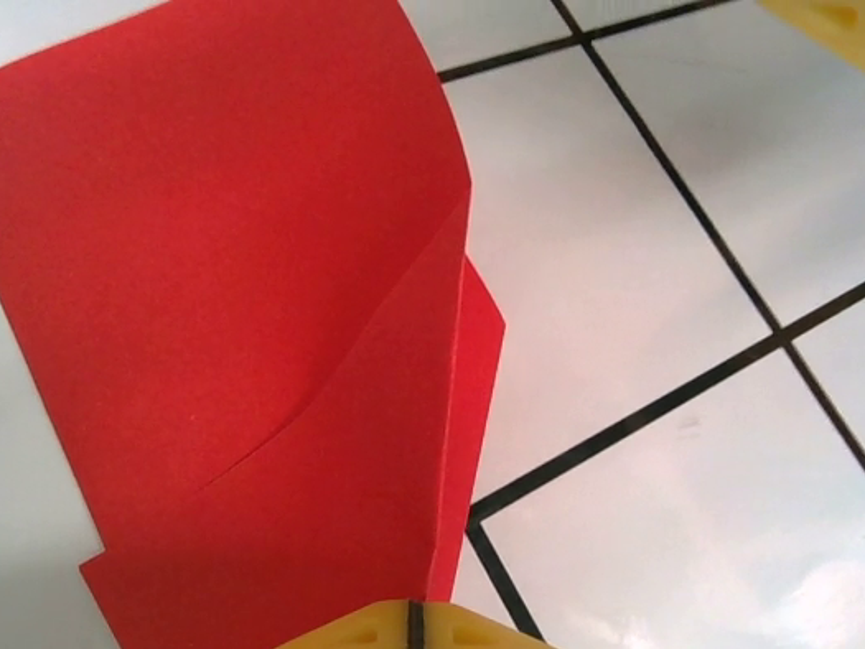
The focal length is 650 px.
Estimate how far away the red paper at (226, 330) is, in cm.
13.7
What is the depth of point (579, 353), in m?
0.153
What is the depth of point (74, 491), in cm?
11.9
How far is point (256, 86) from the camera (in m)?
0.153
